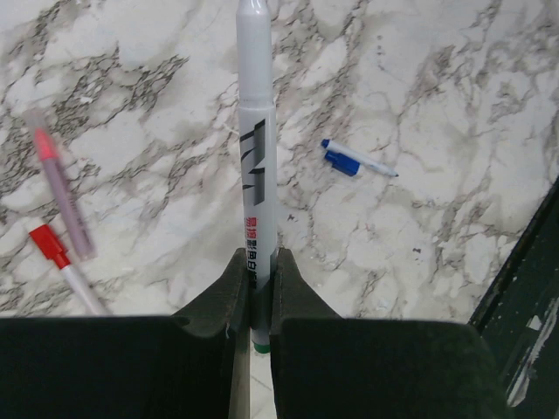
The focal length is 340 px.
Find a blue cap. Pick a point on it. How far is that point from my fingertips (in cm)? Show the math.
Where the fingertips would meet: pixel (266, 257), depth ≈ 14.9 cm
Blue cap: pixel (342, 163), depth ≈ 32.3 cm
Ahead = object depth - fingertip depth = 32.3 - 14.9 = 17.4 cm
Right of the fingertips ≈ 6.4 cm
Down from the fingertips ≈ -6.6 cm
Straight-line distance = √(ahead² + right² + down²) = √(17.4² + 6.4² + (-6.6)²) = 19.7 cm
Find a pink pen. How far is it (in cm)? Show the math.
Pixel: (33, 118)
Edges: (30, 109), (87, 257)
Apparent size = √((87 - 30)² + (257 - 109)²) = 159 px
Actual size ≈ 12.3 cm
Distance from the camera = focal length × actual size / apparent size = 340 × 12.3 / 159 = 26.3 cm
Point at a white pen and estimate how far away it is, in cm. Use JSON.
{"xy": [257, 108], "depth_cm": 8.6}
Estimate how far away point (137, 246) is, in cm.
26.9
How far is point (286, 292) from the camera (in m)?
0.094
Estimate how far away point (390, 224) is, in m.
0.340
